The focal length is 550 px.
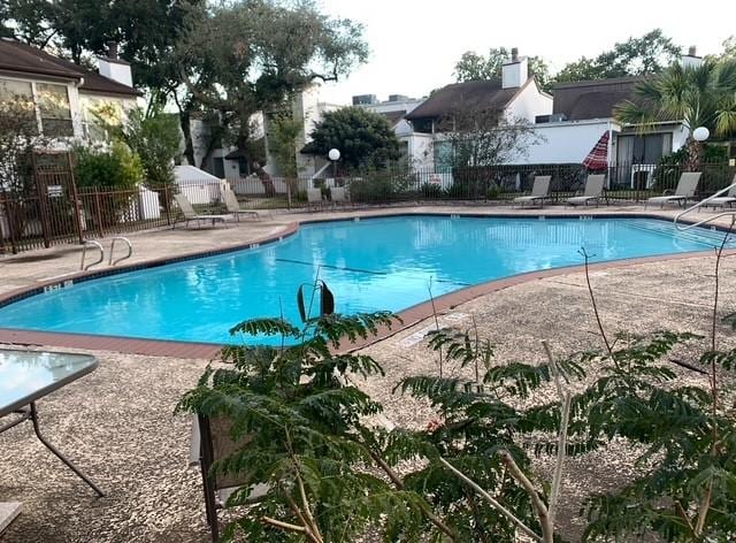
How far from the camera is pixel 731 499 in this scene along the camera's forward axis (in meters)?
1.30

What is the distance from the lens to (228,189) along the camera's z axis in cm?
2375

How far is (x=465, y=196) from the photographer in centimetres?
2327

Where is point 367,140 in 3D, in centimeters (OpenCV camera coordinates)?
(-3, -679, 2866)

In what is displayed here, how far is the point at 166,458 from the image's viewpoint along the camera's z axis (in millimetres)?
3387

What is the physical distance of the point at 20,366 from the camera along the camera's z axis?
2723 mm

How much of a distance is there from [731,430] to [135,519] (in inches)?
104

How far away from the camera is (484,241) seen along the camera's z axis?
15.3 meters

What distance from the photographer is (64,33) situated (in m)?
31.7

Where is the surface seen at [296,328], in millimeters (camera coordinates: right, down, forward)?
(-263, 208, 2018)

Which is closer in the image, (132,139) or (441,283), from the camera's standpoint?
(441,283)

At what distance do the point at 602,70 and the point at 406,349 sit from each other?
51312 millimetres

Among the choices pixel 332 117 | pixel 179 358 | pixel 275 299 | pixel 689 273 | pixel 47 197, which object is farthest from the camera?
pixel 332 117

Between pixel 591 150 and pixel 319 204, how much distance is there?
12.4 m

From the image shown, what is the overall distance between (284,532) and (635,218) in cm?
1727

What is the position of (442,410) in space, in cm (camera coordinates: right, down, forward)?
(24, 45, 179)

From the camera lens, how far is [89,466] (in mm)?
3328

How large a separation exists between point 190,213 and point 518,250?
10619 mm

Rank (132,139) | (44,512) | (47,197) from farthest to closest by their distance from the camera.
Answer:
(132,139), (47,197), (44,512)

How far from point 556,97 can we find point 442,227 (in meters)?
19.7

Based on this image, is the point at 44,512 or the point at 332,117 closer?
the point at 44,512

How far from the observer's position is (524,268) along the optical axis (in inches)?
457

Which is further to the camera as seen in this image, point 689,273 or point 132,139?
point 132,139
